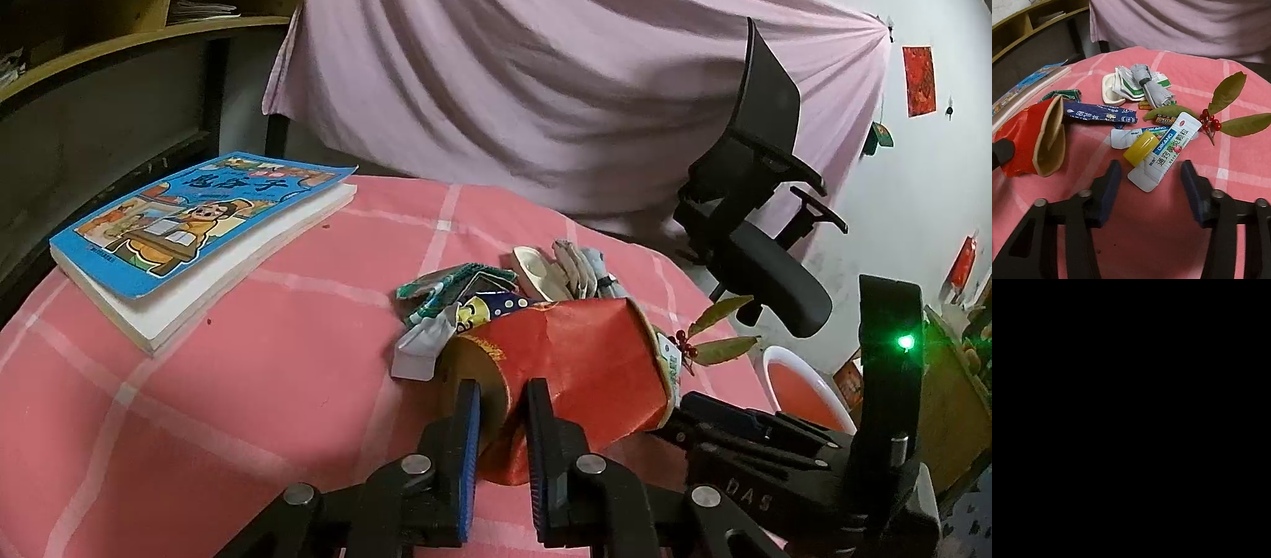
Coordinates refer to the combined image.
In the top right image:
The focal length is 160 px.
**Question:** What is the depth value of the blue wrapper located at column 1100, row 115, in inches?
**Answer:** 5.5 inches.

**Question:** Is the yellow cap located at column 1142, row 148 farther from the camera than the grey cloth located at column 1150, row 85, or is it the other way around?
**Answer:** The grey cloth.

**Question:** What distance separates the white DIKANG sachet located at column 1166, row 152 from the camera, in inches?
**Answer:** 4.9 inches.

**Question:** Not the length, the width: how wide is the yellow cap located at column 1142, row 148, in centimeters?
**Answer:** 1.5 centimeters.

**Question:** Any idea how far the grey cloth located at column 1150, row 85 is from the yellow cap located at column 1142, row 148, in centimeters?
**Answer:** 7.2 centimeters.

